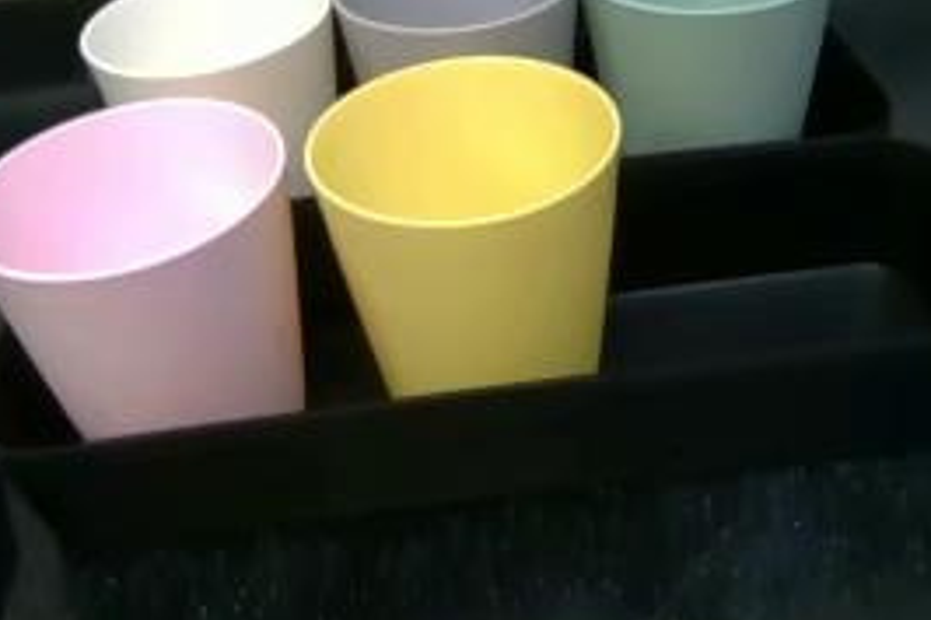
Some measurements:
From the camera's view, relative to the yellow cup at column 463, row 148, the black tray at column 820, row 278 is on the right.
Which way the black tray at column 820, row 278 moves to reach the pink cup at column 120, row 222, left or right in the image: left.
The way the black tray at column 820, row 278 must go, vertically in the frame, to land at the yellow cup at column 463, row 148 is up.
